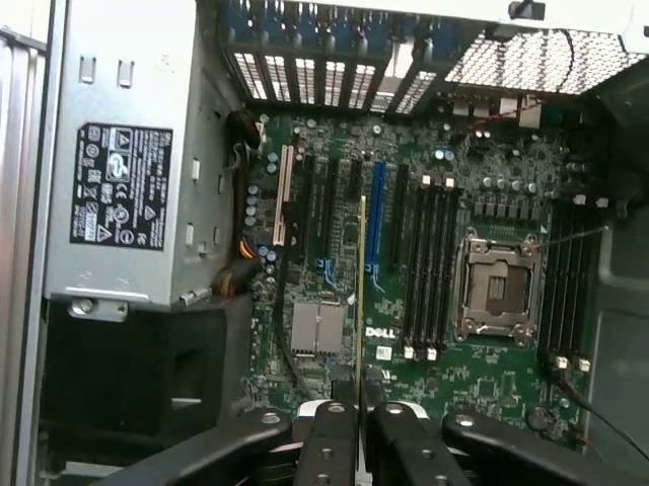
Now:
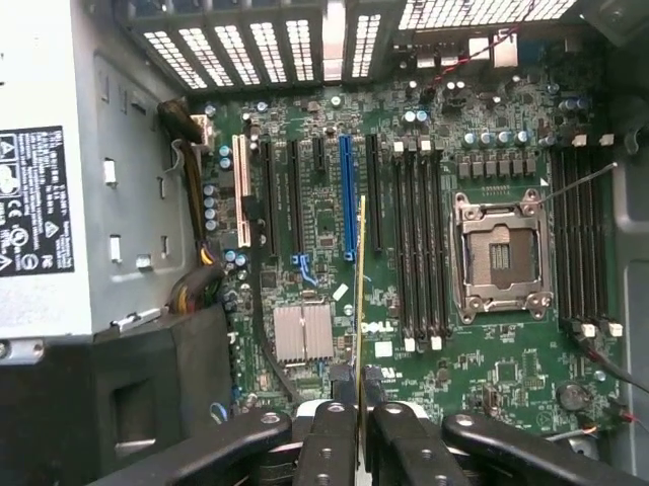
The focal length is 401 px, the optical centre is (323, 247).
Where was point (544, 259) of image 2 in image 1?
[533, 296]
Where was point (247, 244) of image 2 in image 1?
[281, 243]
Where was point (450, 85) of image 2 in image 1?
[478, 133]
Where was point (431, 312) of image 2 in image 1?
[430, 327]
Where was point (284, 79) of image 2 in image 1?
[336, 104]
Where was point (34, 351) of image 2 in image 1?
[118, 311]
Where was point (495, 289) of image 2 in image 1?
[488, 315]
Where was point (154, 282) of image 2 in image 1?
[206, 266]
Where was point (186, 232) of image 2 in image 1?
[228, 224]
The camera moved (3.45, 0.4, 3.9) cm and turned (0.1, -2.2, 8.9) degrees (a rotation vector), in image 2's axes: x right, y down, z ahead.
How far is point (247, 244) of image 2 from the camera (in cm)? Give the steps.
In image 1: (281, 243)
Lens distortion: small
Without the rotation = (281, 243) rotated by (-0.1, 2.2, -8.9) degrees = (296, 249)
Disparity in x = 296 - 247 = 49 px
Pixels from centre = 296 - 323 = -27 px
Depth = (focal length · move right - pixels from centre · move ahead) / disparity = (401 · 3.45 - (-27) · 3.9) / 49 = (1383.45 - (-105.3)) / 49 = 1488.75 / 49 = 30.4 cm
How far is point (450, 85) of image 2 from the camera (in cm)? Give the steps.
In image 1: (478, 133)
Lens distortion: small
Without the rotation = (478, 133) rotated by (-0.1, 2.2, -8.9) degrees = (476, 108)
Disparity in x = 476 - 450 = 26 px
Pixels from centre = 476 - 323 = 153 px
Depth = (focal length · move right - pixels from centre · move ahead) / disparity = (401 · 3.45 - 153 · 3.9) / 26 = (1383.45 - 596.7) / 26 = 786.75 / 26 = 30.3 cm
